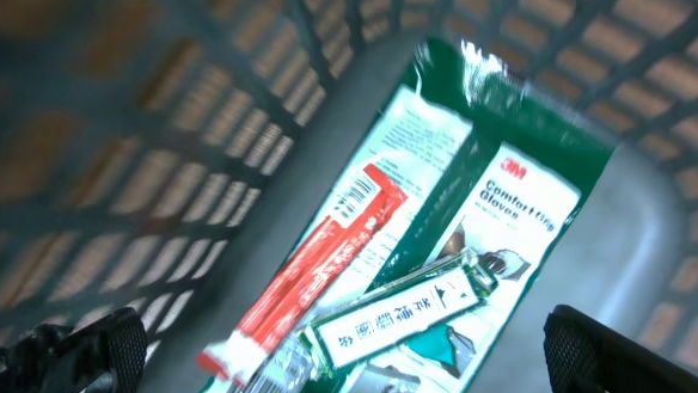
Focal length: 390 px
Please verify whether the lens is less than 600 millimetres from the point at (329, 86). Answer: Yes
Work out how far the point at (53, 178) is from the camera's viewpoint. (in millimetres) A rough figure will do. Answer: 105 millimetres
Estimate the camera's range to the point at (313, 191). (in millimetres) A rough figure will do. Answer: 245 millimetres
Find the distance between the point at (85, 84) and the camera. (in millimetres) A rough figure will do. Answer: 100 millimetres
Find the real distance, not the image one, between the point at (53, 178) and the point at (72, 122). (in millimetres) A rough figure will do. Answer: 17 millimetres
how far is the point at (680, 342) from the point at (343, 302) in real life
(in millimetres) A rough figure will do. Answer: 174 millimetres
